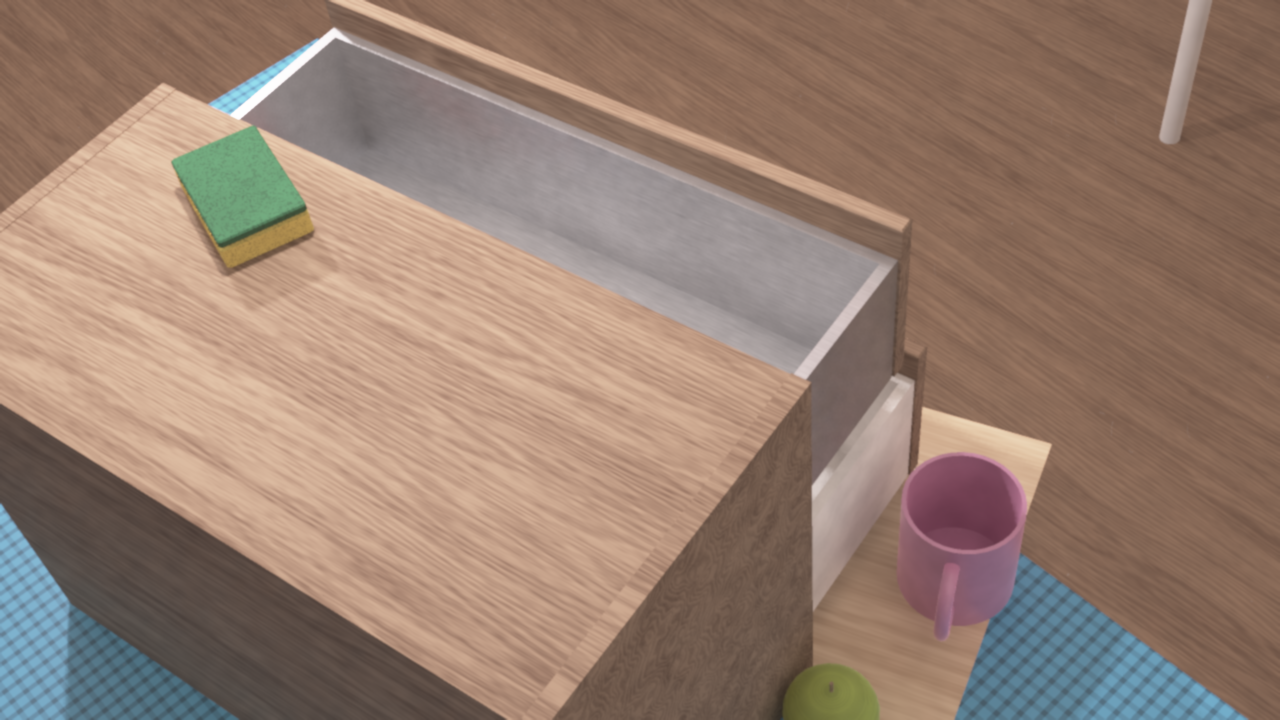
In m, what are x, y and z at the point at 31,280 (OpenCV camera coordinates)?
(-0.365, -0.048, 0.948)

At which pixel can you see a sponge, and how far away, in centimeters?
(242, 196), 94.4 centimeters

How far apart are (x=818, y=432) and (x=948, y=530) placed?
0.782 ft

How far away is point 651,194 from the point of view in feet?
3.42

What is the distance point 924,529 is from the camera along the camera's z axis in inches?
45.06

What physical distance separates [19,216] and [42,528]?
214 millimetres

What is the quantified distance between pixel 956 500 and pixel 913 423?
2.48 inches

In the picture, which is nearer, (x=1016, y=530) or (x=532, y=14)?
(x=1016, y=530)

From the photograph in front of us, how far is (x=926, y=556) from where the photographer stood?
3.459 feet

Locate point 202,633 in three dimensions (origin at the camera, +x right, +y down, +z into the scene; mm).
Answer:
(-274, 171, 988)

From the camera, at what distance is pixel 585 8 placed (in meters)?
2.56

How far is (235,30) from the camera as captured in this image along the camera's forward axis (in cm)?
260.8

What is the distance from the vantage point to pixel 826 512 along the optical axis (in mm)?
1038

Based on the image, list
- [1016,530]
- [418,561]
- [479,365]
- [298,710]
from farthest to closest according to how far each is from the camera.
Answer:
[1016,530] > [298,710] > [479,365] > [418,561]

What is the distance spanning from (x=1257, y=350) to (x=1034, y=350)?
0.28 metres

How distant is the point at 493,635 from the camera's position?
764 mm

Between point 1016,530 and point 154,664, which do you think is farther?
point 154,664

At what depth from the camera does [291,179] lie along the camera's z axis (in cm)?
98.5
